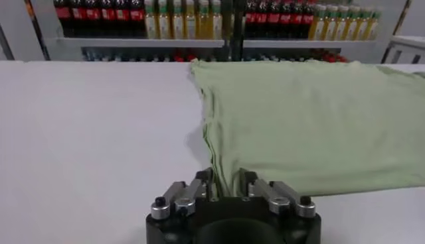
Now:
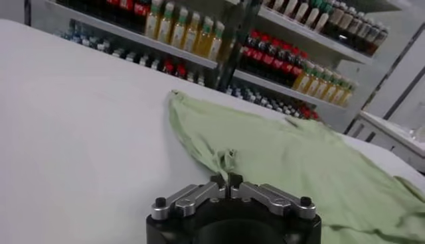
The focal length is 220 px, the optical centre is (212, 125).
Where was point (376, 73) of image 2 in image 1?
out of view
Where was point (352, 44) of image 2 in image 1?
out of view
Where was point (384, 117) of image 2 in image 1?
out of view
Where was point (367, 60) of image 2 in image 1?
out of view
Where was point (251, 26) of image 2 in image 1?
out of view
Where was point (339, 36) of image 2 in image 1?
out of view
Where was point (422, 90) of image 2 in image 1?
out of view
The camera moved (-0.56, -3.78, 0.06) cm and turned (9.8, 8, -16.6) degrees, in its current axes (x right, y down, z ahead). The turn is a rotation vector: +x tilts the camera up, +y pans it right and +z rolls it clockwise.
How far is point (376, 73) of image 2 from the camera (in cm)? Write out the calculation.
Match in image 1: out of view, so can't triangulate
Estimated depth: about 139.8 cm
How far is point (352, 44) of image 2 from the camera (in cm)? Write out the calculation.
Match in image 1: out of view, so can't triangulate
Estimated depth: about 138.0 cm
